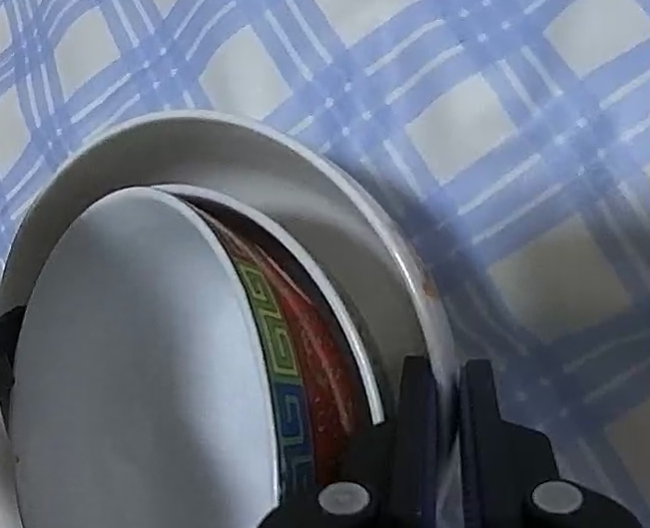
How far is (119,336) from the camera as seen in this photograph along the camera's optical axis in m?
0.150

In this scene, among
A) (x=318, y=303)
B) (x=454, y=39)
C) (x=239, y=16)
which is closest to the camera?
(x=318, y=303)

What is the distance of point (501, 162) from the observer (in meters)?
0.161

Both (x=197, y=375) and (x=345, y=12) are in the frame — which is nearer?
(x=197, y=375)

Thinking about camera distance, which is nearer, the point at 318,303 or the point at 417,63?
the point at 318,303

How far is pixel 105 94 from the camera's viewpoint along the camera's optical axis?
0.210m

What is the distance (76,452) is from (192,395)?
0.044m

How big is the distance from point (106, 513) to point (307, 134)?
0.407ft

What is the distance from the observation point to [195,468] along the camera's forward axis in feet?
0.472

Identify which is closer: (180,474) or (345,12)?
(180,474)

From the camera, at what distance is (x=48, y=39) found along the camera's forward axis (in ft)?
0.739

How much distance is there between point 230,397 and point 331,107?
0.091 metres

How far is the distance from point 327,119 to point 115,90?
0.085 metres

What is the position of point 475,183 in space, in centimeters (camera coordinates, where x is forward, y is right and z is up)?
(16.4, 4.1, 2.2)

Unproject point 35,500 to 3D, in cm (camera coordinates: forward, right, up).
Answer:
(15.2, -8.4, -6.7)

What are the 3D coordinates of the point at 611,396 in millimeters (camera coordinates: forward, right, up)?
(148, 74, -37)

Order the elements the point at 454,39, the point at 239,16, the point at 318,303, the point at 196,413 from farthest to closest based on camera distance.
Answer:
the point at 239,16 → the point at 454,39 → the point at 196,413 → the point at 318,303

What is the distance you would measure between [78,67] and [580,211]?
0.186 m

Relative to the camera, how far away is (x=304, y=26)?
0.184 metres

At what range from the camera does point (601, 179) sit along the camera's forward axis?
15.0 centimetres

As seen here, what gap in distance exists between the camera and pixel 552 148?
0.155 m

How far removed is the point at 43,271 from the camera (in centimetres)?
15.5
